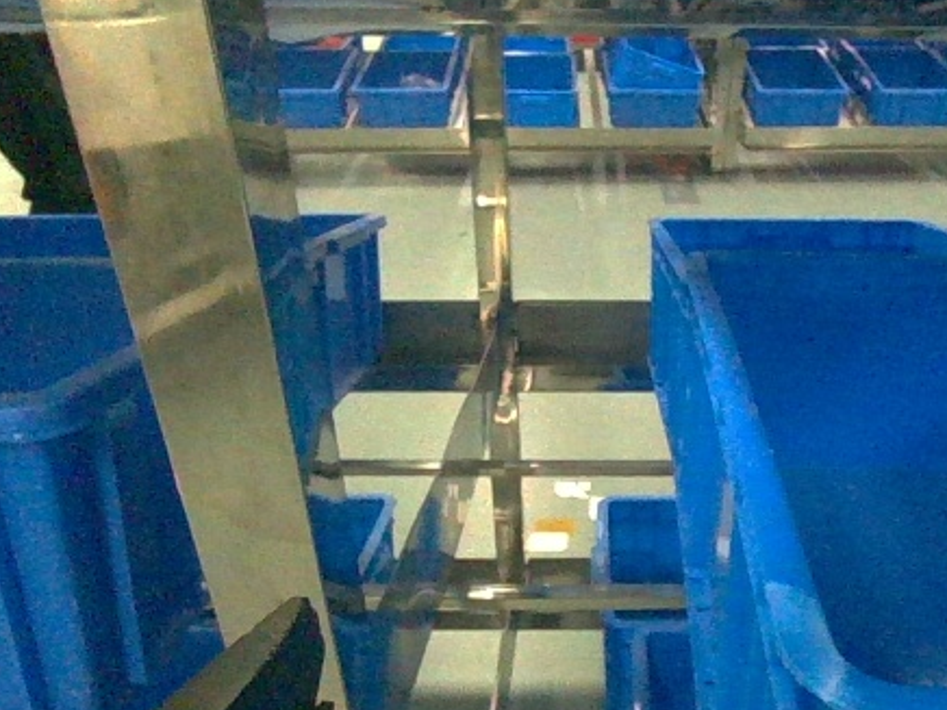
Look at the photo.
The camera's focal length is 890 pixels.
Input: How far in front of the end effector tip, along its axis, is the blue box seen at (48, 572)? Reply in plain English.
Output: To be level with the blue box seen at (48, 572), the gripper must still advance 21 centimeters.
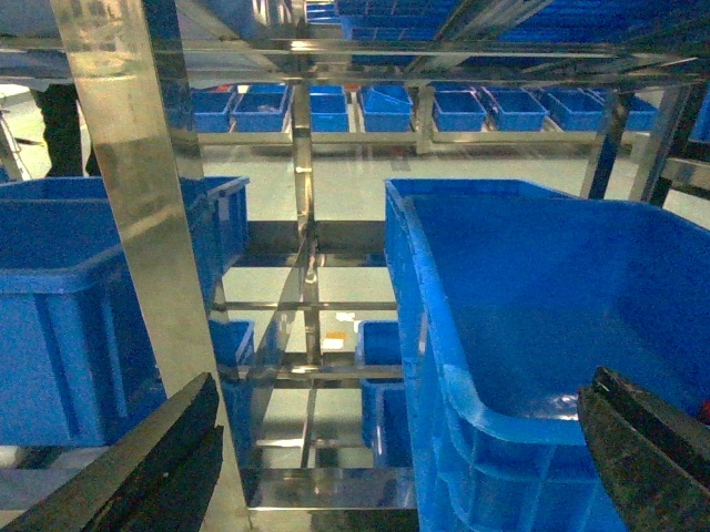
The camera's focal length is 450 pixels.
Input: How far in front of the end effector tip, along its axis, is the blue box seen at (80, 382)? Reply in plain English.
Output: To be level with the blue box seen at (80, 382), the gripper must still advance 21 centimeters.
